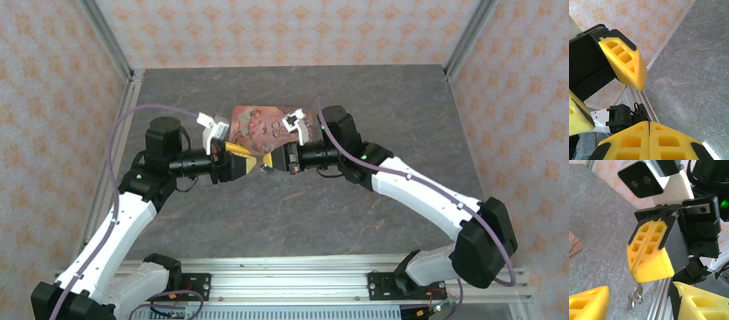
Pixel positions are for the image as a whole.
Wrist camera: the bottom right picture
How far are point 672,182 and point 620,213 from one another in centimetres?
53.1

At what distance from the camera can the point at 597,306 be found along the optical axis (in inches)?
2.49

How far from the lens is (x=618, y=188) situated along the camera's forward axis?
80.6cm

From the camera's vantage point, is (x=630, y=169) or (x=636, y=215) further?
(x=636, y=215)

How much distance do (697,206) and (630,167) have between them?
7.8 cm

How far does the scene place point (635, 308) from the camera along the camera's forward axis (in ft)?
1.235

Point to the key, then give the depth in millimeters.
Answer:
[636,295], 403 millimeters

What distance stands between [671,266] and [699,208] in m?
0.068

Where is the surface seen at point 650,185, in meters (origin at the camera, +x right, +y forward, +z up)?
(0.001, 0.135, 0.056)

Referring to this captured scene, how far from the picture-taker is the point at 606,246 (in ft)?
1.501

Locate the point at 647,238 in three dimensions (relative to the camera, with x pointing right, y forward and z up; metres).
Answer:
(-0.002, 0.135, 0.002)

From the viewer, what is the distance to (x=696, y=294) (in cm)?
7.1

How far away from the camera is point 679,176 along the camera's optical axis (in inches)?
5.45

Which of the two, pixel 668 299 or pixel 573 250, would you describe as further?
pixel 668 299

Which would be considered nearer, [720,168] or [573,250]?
[720,168]

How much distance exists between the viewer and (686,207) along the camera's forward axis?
0.485 ft

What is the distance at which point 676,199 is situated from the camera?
162 mm

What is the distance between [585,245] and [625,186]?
0.516 m
